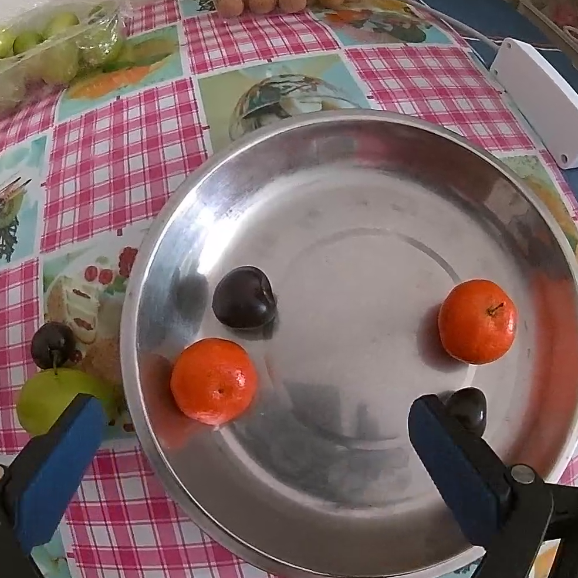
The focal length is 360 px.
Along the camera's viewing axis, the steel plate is 163 mm out.
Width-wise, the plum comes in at 30 mm.
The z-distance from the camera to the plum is 160 mm.
